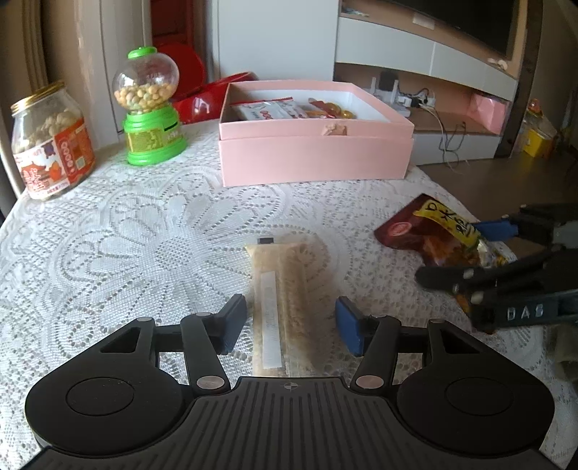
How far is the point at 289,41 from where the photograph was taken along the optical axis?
2.455 feet

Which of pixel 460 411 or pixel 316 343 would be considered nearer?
pixel 460 411

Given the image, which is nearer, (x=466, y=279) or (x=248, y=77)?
(x=466, y=279)

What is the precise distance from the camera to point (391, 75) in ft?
4.210

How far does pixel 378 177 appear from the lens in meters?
0.278

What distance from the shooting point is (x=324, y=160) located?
0.836 feet

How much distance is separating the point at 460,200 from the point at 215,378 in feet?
5.066

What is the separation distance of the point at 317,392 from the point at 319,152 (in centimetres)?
22.5

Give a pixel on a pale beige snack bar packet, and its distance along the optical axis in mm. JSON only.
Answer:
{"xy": [285, 300], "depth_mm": 146}

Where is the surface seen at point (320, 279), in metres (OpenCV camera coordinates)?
(0.021, 0.027, 0.182)

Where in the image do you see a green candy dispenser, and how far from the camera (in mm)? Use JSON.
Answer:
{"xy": [150, 108], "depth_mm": 266}

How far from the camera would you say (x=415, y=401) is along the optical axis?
0.050 meters

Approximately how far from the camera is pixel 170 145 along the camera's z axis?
30.2 cm

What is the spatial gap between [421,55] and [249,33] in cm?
80.2

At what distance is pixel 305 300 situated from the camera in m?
0.154

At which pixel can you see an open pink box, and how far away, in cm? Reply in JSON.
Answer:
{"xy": [314, 159], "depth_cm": 25.2}

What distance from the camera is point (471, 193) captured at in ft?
4.333

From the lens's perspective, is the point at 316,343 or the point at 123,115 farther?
the point at 123,115

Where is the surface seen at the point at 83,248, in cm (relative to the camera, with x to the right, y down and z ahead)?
(-18.4, 0.8, 19.0)

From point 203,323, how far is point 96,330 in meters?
0.108
